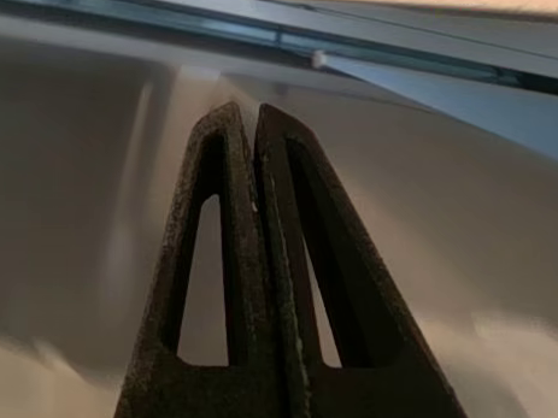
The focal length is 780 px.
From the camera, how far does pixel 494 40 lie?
34.81 inches

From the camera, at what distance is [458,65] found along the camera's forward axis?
0.877 metres

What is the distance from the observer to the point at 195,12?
0.794 metres

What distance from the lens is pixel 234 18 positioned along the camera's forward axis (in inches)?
31.68

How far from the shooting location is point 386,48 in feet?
2.770

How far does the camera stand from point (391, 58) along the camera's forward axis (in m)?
0.846

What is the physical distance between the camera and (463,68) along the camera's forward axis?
880mm
